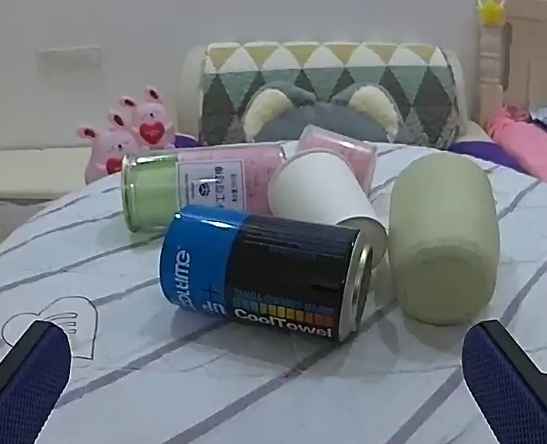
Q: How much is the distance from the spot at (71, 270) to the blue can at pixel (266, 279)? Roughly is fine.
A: Approx. 17 centimeters.
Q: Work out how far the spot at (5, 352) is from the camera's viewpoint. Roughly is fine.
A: Approx. 24 centimeters.
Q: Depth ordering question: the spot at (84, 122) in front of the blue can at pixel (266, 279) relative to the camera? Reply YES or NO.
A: NO.
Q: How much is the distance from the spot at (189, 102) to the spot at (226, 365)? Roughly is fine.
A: Approx. 106 centimeters.
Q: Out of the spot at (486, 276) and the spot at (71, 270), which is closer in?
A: The spot at (486, 276).
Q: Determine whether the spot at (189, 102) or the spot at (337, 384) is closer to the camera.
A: The spot at (337, 384).
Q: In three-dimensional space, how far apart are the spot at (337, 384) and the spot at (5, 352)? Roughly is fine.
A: Approx. 19 centimeters.
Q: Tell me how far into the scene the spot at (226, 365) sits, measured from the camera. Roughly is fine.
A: Approx. 24 centimeters.
